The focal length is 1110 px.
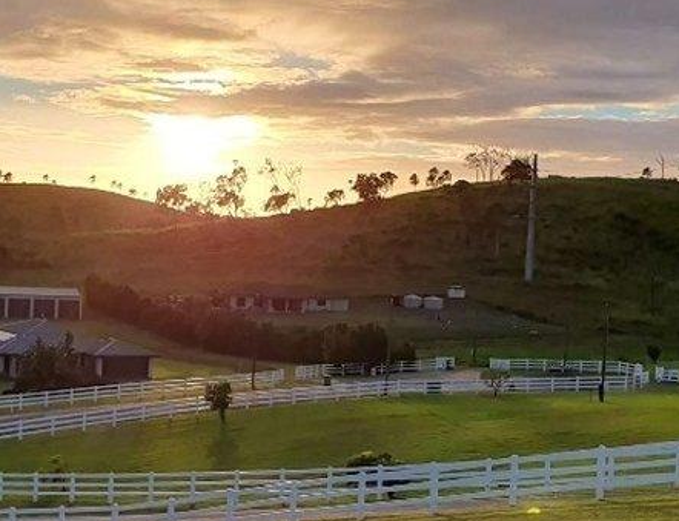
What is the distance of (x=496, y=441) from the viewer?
1482 inches

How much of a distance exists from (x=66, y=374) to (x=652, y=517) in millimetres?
45630

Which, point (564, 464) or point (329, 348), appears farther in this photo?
point (329, 348)

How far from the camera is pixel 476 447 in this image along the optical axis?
3702 cm

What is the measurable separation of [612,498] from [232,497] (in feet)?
27.7

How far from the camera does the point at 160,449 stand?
138 feet

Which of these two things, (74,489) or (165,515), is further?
(74,489)

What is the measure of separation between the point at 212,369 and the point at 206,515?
1831 inches

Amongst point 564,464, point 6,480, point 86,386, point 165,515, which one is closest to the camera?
point 165,515

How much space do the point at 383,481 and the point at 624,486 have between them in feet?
22.9

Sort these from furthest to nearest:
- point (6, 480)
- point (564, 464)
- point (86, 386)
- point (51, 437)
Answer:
point (86, 386) > point (51, 437) > point (6, 480) > point (564, 464)

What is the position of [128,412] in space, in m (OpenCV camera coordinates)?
(-9.21, 6.65, 48.40)

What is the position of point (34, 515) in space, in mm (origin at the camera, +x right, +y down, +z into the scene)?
(-8192, 6858, 29741)

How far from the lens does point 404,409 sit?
153ft

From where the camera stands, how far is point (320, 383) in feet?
207

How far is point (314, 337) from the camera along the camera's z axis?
7671 cm

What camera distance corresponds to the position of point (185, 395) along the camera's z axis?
56933 mm

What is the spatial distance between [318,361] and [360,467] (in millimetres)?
47639

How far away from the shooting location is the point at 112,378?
67306mm

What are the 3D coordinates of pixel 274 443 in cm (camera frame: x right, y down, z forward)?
(-247, 691, 4174)

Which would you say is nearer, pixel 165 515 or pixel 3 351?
pixel 165 515

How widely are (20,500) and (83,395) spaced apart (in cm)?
2250

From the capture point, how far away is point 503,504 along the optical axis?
78.8ft
